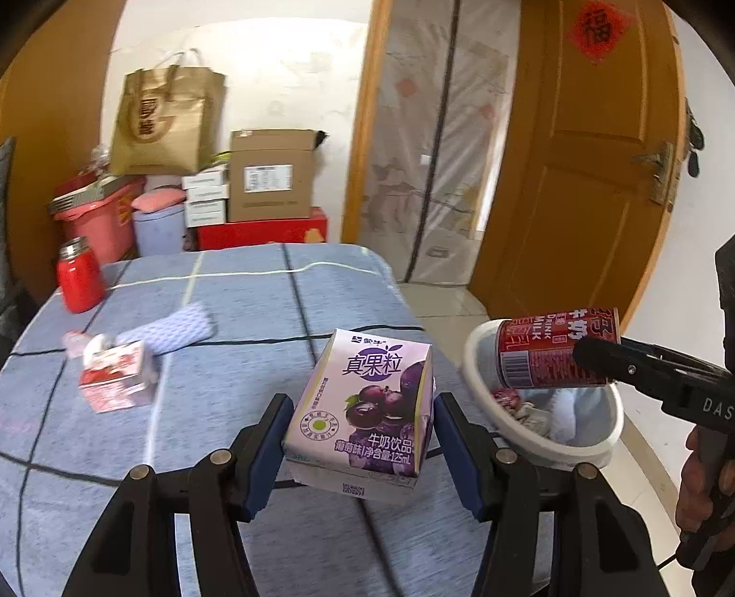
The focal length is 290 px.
Check: the wooden door at pixel [582, 154] nearer than 60 in to camera?
Options: Yes | No
Yes
Which has more distance from the camera: point [444, 289] or point [229, 298]?
Options: point [229, 298] | point [444, 289]
point [444, 289]
Where along the depth axis is the white foam sleeve at pixel [176, 324], counting from the camera?
Options: 19 in | 36 in | 10 in | 5 in
10 in
If you measured straight from the red strawberry milk carton at pixel [116, 378] to point [360, 244] with a ruler, what would you get?
Options: 190 in | 51 in | 99 in | 27 in
51 in
i need the depth for the blue checked table at pixel [252, 322]
Options: 23 in | 13 in | 7 in | 41 in
13 in
In this picture, how far from the camera is the purple grape milk carton at pixel [363, 408]?
Options: 4 in | 2 in
4 in
